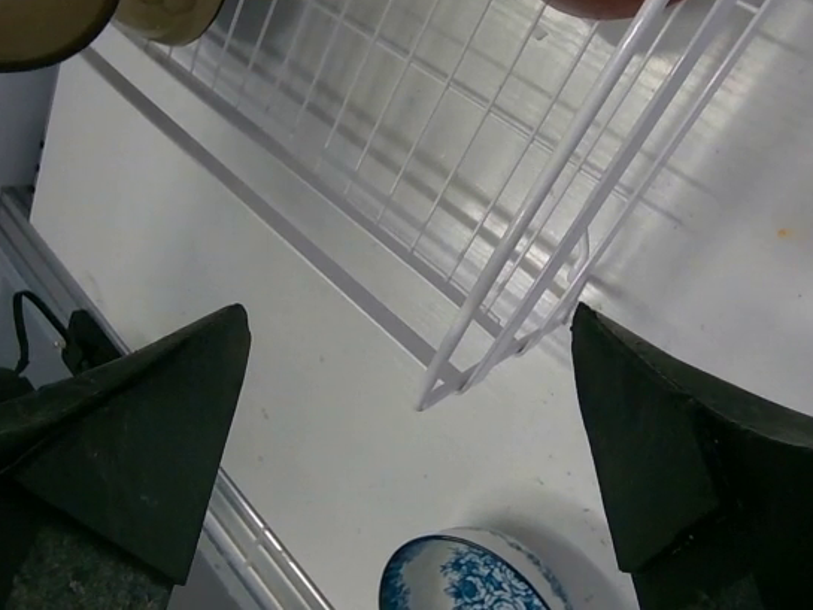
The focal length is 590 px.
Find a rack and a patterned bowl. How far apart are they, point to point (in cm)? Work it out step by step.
Rack: at (487, 129), depth ≈ 32.6 cm
Patterned bowl: at (461, 568), depth ≈ 35.3 cm
Offset across the image ≈ 26.1 cm
Depth offset = 35.3 - 32.6 = 2.7 cm
Straight-line distance = √(offset across the image² + depth offset²) = √(26.1² + 2.7²) = 26.2 cm
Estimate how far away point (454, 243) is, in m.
0.347
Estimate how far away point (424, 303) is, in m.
0.364
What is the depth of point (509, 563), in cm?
28.5
